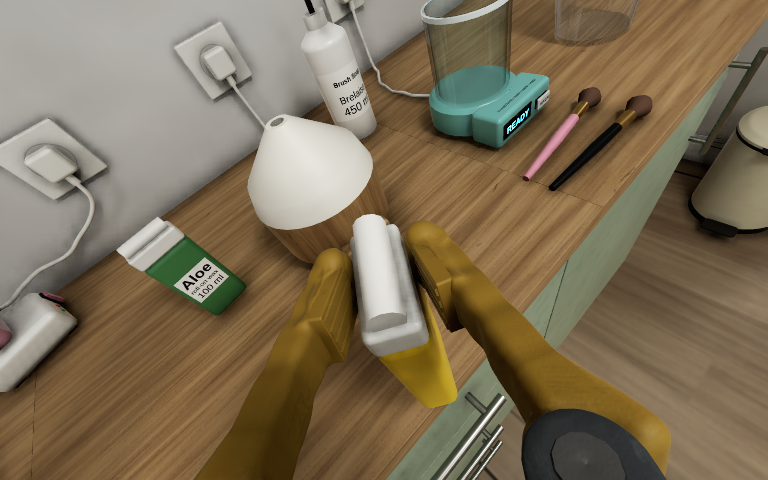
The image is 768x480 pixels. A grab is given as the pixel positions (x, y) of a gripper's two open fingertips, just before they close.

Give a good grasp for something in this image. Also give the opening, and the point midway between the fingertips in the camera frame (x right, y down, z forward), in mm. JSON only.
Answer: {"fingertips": [[584, 143], [613, 154]], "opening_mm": 35, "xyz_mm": [251, -107, 363]}

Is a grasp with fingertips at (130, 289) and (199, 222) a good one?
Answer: Yes

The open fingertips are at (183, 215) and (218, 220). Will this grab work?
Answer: No

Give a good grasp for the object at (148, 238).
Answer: [[127, 285], [201, 223]]

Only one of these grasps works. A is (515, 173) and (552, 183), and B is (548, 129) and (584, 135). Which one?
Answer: B

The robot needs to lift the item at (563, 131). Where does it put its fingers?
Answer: [[547, 135], [575, 142]]

